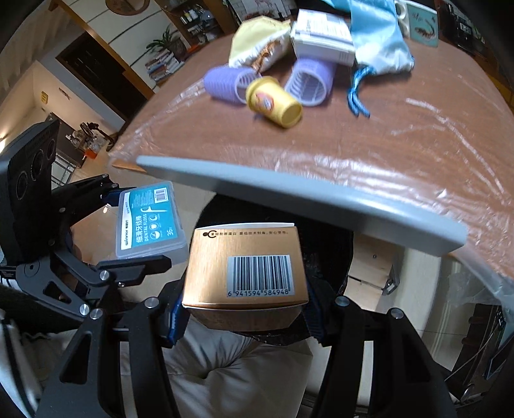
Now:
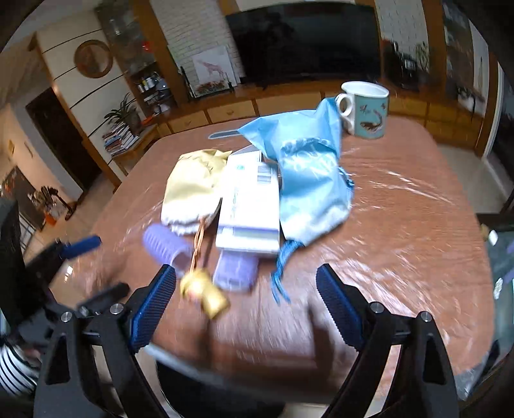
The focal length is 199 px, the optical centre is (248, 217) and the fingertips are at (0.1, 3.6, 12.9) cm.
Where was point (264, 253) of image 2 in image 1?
[342, 52]
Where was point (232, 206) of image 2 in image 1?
[306, 26]
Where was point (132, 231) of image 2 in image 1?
[187, 93]
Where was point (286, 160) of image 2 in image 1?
[353, 2]
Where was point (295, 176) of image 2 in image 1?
[361, 14]
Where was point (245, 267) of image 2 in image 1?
[322, 71]
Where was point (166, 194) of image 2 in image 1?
[230, 49]
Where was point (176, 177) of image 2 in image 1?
[242, 32]
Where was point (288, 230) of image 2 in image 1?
[360, 57]
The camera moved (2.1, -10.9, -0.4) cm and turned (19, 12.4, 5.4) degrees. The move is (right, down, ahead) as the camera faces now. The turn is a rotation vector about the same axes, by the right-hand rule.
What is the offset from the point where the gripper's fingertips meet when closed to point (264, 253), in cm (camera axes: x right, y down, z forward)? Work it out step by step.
Same point in image 1: (342, 52)
Lens distortion: too large to triangulate
Depth ~ 13.9 cm
Right of the camera = (x - centre x) * depth / focal length = (264 - 248) * 13.9 / 199 = 1.1 cm
Down from the camera = (y - centre y) * depth / focal length = (253 - 217) * 13.9 / 199 = 2.5 cm
From the fingertips = (right, down, depth) - fingertips = (1.1, 2.5, 13.9) - (0.1, 3.6, 12.9) = (1.0, -1.1, 1.0) cm
Between the fingers? maybe
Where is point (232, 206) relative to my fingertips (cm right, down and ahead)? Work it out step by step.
Same point in image 1: (306, 26)
Lens distortion: too large to triangulate
Depth ~ 14.5 cm
Right of the camera = (x - centre x) * depth / focal length = (232 - 248) * 14.5 / 199 = -1.2 cm
Down from the camera = (y - centre y) * depth / focal length = (206 - 217) * 14.5 / 199 = -0.8 cm
From the fingertips = (right, down, depth) - fingertips = (-1.2, -0.8, 14.5) - (0.1, 3.6, 12.9) = (-1.3, -4.4, 1.6) cm
Between the fingers? no
